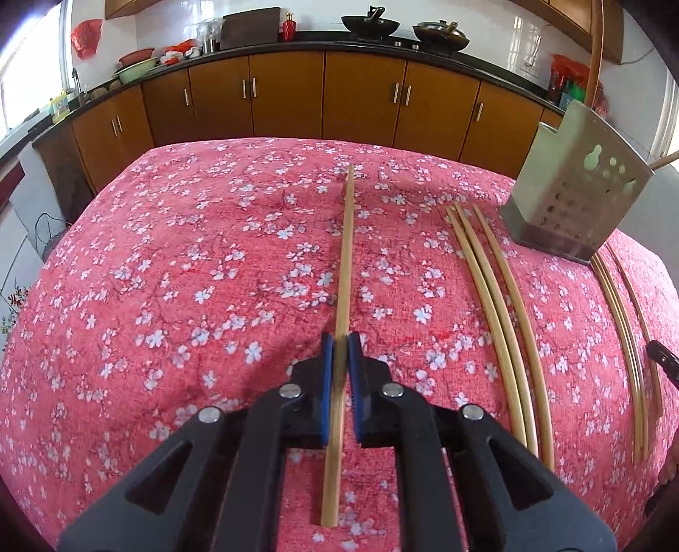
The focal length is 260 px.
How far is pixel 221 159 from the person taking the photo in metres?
0.243

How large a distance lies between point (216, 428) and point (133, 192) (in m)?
0.273

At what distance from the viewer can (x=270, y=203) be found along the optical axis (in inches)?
7.57

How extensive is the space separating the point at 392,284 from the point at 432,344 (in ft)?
0.141

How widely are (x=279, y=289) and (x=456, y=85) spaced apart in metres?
1.318

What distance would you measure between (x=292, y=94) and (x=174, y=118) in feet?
2.464

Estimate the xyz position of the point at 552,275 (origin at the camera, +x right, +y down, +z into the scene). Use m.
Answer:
(0.185, -0.001, 0.169)

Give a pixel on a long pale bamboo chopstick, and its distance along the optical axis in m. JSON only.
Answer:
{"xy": [346, 251], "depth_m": 0.163}

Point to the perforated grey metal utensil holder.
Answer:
[577, 187]

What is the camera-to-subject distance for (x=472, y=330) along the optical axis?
136 mm

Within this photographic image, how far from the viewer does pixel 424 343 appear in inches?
5.12

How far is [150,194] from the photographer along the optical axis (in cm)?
20.3

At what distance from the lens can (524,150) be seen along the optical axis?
1.052 meters

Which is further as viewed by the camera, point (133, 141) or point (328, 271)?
point (133, 141)

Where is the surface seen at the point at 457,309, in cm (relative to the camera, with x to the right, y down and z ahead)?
(7.2, 1.9, 14.4)

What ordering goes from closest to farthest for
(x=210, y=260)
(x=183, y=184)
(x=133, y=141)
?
(x=210, y=260), (x=183, y=184), (x=133, y=141)

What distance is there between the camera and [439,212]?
204 mm

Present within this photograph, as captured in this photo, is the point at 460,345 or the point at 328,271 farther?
the point at 328,271

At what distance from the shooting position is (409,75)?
2.956 ft
